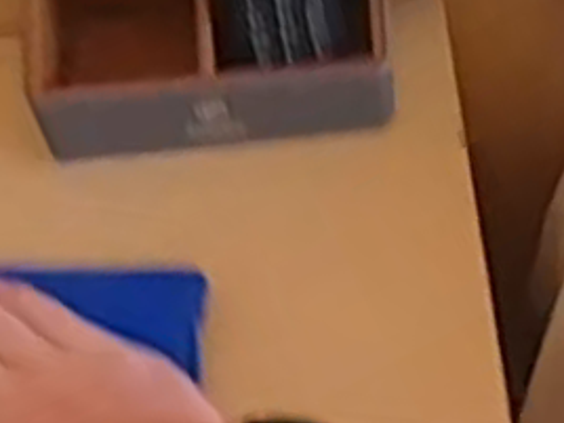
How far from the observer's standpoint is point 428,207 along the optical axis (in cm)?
56.2

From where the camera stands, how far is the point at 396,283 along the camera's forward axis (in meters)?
0.551

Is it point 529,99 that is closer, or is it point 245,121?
point 245,121

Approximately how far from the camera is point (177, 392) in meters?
0.506

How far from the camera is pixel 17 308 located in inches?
21.45

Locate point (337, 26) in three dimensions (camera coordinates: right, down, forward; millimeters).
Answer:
(24, -79, 573)

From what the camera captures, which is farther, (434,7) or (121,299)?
(434,7)

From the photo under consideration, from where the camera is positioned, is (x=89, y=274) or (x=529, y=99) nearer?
(x=89, y=274)

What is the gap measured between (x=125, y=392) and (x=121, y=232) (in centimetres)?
10.0

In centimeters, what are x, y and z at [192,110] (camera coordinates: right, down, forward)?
(-3.9, -4.4, 58.6)

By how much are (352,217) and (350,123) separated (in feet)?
0.146

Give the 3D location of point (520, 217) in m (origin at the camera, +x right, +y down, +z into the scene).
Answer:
(0.136, 0.004, 0.760)

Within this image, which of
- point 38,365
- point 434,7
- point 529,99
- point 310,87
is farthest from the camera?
point 529,99

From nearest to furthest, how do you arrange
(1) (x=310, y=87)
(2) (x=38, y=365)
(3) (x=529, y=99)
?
(2) (x=38, y=365) → (1) (x=310, y=87) → (3) (x=529, y=99)

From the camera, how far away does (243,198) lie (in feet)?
1.908

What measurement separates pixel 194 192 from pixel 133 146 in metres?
0.036

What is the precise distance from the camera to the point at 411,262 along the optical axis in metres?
0.553

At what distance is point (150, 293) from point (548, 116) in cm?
29.6

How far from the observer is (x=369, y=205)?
1.855ft

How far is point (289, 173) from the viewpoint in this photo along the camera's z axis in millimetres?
580

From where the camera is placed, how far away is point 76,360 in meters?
0.524

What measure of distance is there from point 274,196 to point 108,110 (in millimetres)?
82

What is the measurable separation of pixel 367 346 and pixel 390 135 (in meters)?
0.095
